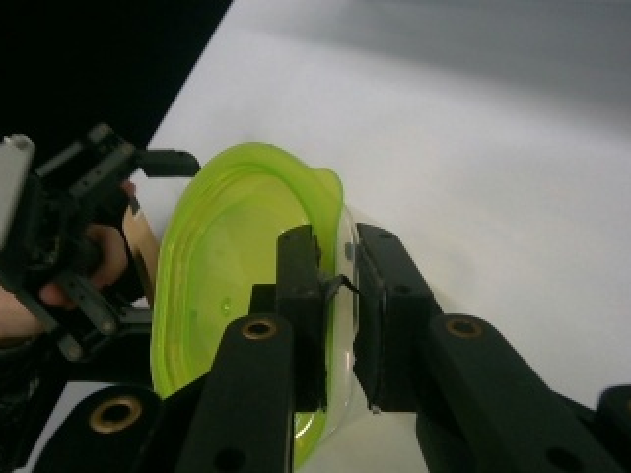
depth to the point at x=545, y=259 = 15.5 centimeters.
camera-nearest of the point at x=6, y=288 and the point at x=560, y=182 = The point at x=560, y=182.
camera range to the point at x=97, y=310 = 23.7 centimeters.
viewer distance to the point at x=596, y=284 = 14.2 centimeters.
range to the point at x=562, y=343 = 14.3 centimeters.
